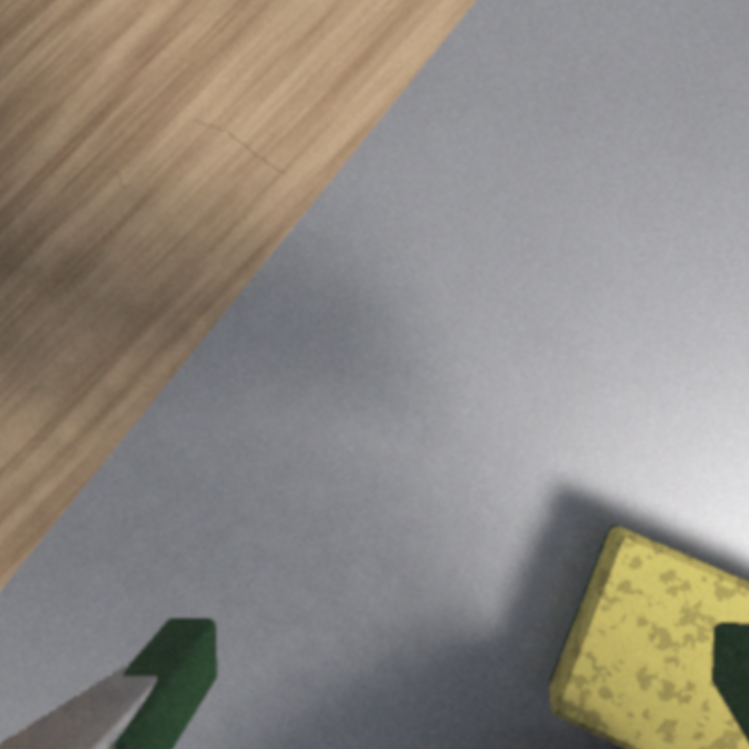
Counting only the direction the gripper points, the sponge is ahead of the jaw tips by 78 mm.
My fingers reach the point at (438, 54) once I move 10 mm left, 147 mm up and 161 mm forward.
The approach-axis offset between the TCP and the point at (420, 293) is 139 mm.
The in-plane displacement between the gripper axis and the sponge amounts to 56 mm right and 43 mm down.
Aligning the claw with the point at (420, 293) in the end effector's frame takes 16 mm left and 60 mm up.
